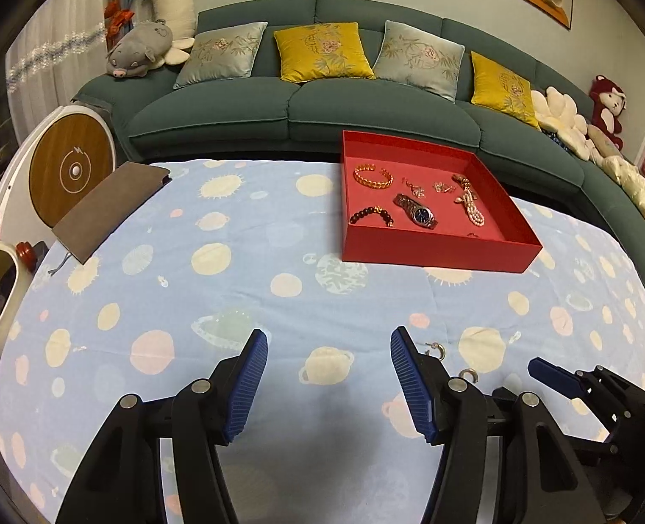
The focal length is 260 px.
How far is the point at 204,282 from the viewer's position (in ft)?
0.788

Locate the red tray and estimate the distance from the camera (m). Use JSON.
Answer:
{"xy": [439, 252], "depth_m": 0.246}

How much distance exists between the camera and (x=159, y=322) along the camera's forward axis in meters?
0.206

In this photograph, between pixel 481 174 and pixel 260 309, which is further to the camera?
pixel 481 174

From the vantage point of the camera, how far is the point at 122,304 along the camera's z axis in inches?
8.43

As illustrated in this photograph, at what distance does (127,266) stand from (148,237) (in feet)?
0.158

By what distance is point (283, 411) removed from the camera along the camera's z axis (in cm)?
16.8

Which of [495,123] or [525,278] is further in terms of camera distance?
[495,123]

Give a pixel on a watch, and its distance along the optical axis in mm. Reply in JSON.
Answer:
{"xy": [416, 212], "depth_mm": 309}

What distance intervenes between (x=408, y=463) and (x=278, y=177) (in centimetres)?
37.4

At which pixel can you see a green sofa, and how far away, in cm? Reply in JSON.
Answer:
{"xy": [295, 108], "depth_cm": 77.7}

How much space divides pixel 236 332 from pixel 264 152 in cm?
99.3

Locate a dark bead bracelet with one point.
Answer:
(371, 217)

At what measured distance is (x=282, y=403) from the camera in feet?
0.562

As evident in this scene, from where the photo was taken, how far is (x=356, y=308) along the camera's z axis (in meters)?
0.231

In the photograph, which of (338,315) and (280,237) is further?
(280,237)

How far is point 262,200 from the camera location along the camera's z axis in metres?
0.329

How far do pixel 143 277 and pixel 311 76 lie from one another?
107.4 cm

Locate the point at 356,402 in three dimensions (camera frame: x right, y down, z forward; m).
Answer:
(0.025, 0.104, 0.175)

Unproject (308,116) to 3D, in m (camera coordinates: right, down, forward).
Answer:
(-0.049, -0.487, 0.781)

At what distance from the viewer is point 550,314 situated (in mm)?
225

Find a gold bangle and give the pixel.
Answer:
[373,176]

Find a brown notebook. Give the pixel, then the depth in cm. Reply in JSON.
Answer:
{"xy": [113, 209], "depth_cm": 29.5}
